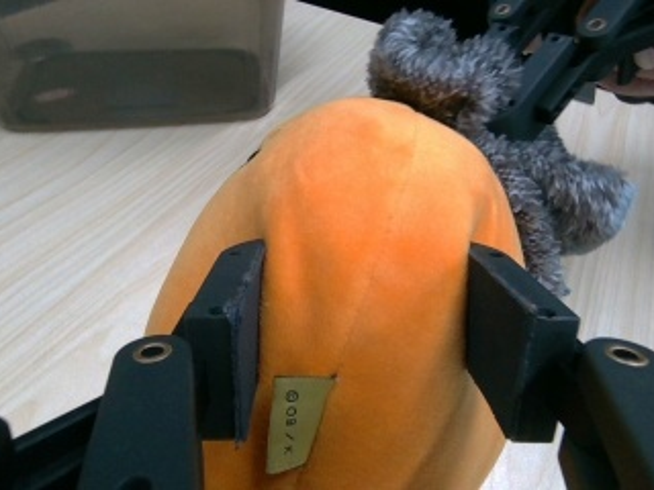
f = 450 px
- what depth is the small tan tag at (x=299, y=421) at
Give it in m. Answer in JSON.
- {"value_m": 0.08}
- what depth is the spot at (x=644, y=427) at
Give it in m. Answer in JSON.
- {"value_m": 0.05}
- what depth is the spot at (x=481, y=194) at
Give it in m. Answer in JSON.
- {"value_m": 0.10}
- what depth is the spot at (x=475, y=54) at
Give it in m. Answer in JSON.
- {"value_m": 0.13}
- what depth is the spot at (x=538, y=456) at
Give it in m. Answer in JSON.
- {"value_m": 0.18}
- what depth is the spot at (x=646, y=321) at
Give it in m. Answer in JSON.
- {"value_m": 0.24}
